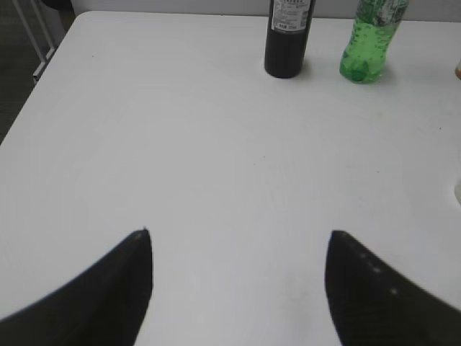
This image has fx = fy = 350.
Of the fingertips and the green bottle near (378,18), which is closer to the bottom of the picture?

the fingertips

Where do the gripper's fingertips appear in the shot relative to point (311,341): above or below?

above

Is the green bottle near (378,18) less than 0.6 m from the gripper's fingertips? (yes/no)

yes

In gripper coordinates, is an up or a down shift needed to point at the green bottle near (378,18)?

up

